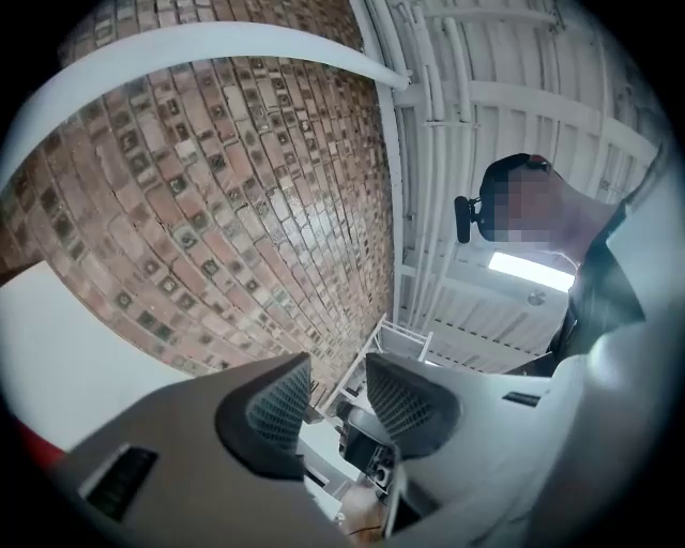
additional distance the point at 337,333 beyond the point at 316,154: 2 ft
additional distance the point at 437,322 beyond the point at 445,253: 5 ft
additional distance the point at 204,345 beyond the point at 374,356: 1 ft
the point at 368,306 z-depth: 5 ft
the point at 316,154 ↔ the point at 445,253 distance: 5 ft
